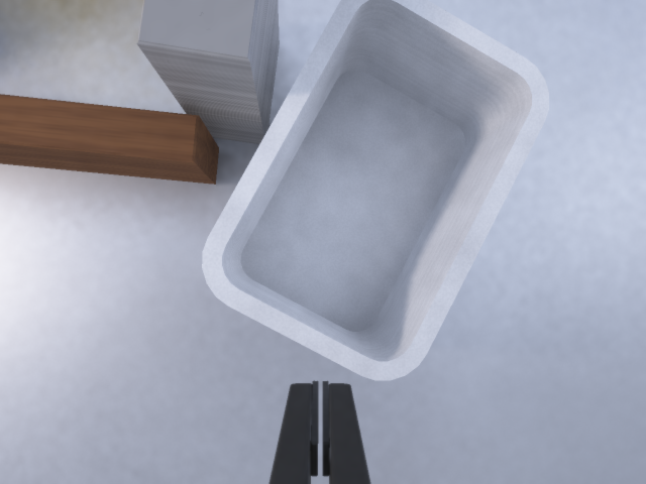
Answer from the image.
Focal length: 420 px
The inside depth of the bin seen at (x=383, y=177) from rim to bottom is 6.0 centimetres.
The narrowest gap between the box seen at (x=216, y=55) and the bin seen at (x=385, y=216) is 0.9 centimetres.
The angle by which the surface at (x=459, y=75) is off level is 90°.
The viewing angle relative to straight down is 5°.
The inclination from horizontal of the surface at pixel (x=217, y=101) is 90°.
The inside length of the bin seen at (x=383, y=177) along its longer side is 11.9 centimetres.
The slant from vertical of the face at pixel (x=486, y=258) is 90°.
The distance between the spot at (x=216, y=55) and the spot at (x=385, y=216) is 11.7 centimetres.
